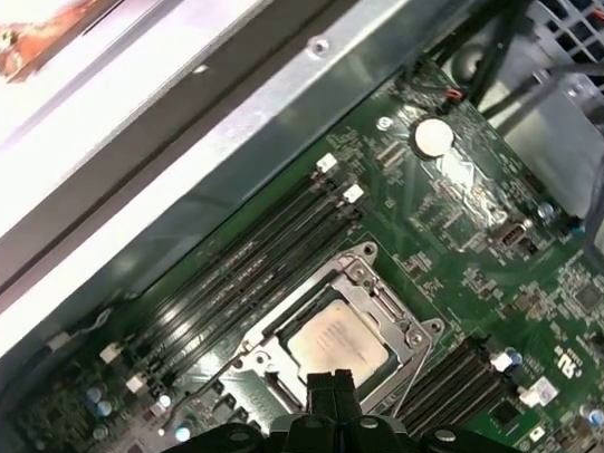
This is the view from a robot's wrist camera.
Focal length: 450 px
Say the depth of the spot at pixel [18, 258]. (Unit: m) roughly 0.091m
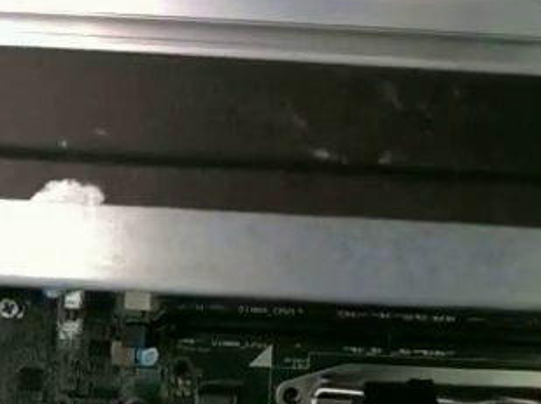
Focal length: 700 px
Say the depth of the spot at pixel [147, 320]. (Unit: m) roughly 0.195m
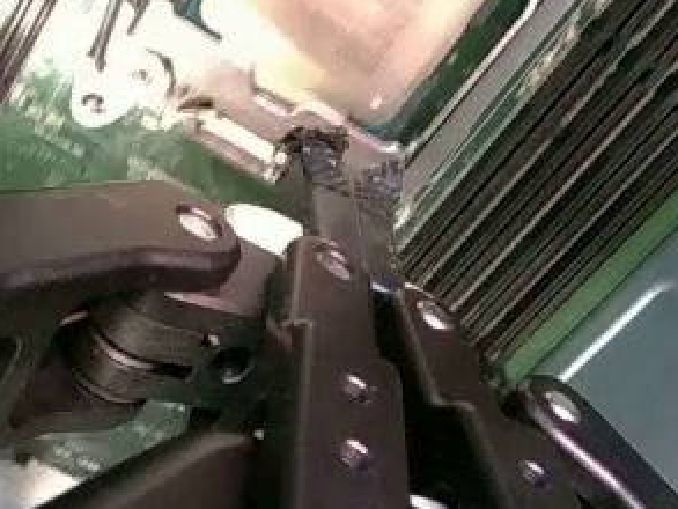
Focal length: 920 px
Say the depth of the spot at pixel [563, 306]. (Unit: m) roughly 0.212m
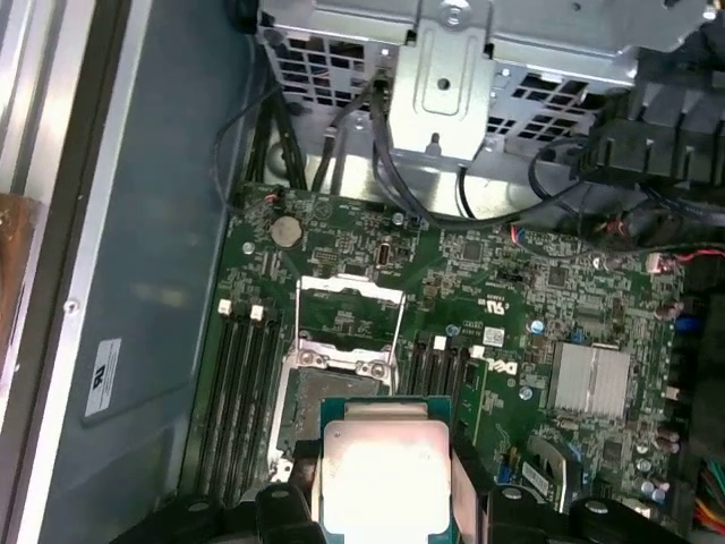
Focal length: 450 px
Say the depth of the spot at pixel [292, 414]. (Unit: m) roughly 0.288m
